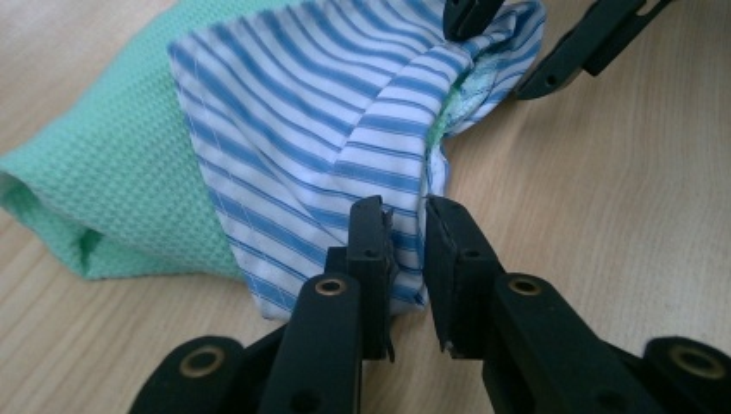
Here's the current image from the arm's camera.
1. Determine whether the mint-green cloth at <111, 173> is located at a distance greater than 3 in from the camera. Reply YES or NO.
YES
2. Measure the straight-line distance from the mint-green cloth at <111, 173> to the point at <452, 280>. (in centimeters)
9.8 cm
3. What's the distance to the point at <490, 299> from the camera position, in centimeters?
7.1 cm
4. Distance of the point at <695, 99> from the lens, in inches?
5.8 in
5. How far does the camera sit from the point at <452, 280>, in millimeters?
74 mm
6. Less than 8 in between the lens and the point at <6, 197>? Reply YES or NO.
YES
